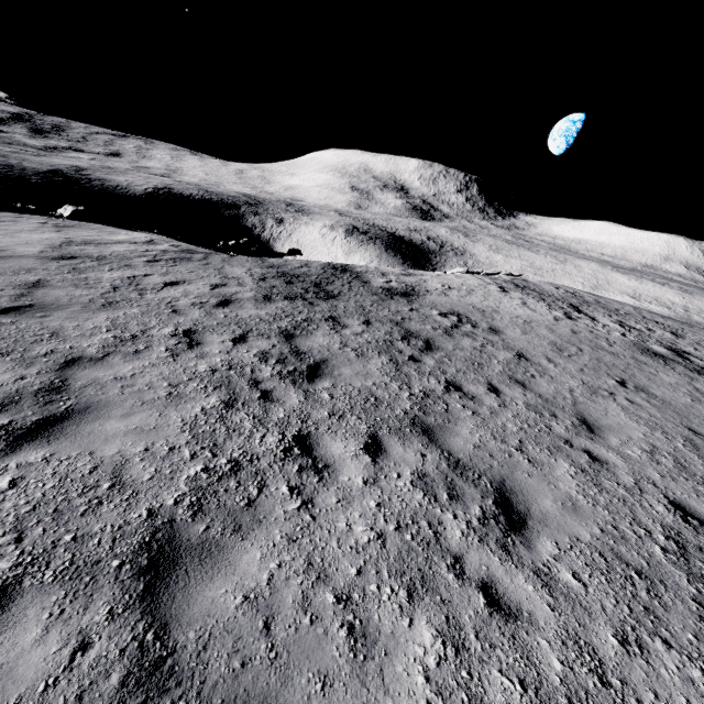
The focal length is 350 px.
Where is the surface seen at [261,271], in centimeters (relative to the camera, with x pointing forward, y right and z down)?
(1389, -358, -319)

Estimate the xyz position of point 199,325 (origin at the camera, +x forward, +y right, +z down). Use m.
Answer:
(8.01, -3.47, -0.61)

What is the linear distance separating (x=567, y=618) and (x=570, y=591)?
359mm

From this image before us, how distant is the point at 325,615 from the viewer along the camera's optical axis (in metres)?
2.96

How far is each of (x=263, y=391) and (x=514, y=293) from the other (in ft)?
66.4

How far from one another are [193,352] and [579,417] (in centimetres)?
815

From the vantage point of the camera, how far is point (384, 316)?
11625 millimetres

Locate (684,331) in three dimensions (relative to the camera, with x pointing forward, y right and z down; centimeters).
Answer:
(2167, 2049, -125)

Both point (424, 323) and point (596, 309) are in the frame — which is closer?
point (424, 323)

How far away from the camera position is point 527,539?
13.6ft

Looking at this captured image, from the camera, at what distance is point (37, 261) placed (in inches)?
380

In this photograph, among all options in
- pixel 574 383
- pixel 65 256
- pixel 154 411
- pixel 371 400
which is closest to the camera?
pixel 154 411

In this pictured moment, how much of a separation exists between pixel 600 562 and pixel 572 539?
33 cm

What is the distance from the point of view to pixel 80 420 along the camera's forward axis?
446 centimetres

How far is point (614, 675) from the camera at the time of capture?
293cm

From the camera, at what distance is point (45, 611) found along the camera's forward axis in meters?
2.53

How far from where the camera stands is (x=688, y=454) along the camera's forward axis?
6.97m

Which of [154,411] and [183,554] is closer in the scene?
[183,554]

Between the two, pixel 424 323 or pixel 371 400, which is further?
pixel 424 323

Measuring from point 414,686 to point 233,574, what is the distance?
1.66m

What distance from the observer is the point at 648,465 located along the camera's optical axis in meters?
6.30

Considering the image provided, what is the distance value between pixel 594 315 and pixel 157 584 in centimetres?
2388

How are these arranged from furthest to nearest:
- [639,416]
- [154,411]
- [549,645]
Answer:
[639,416] → [154,411] → [549,645]
